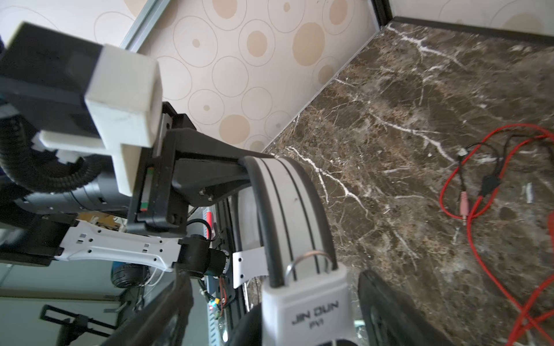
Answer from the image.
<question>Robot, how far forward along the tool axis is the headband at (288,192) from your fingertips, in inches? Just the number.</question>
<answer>1.1</answer>
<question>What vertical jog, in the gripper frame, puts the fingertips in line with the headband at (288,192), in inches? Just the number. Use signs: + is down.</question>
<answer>-1.2</answer>
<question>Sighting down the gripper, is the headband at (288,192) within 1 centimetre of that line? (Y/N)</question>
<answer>N</answer>
